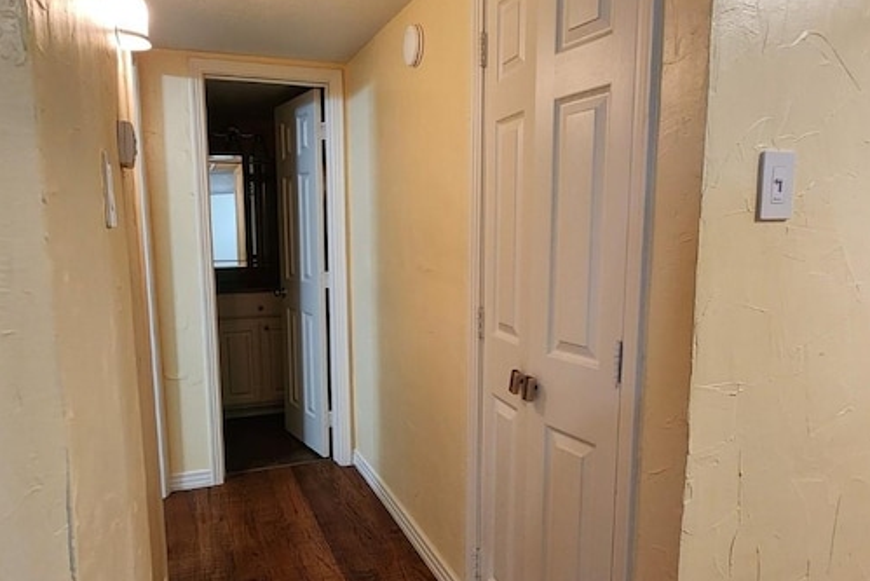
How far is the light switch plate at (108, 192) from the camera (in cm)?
115.1
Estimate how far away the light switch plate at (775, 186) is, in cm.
114.4
